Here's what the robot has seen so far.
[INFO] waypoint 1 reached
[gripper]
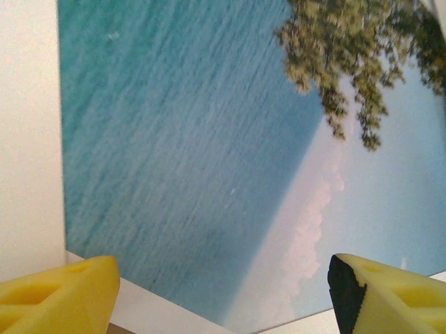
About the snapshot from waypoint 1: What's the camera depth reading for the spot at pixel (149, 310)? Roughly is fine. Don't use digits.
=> eleven centimetres
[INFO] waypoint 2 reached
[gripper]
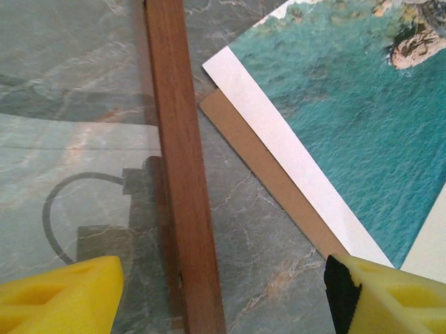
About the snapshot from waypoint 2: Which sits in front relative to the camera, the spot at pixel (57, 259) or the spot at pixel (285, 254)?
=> the spot at pixel (57, 259)
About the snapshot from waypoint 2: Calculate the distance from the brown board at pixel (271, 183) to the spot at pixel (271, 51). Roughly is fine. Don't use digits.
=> seven centimetres
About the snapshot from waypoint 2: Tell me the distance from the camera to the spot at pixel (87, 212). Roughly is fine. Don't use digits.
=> eleven centimetres
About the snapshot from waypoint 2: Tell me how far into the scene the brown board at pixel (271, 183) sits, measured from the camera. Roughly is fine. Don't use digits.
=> thirteen centimetres
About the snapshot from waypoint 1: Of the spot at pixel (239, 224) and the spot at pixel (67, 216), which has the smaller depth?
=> the spot at pixel (67, 216)
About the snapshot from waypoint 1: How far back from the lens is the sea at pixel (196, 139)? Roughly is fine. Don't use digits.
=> thirteen centimetres
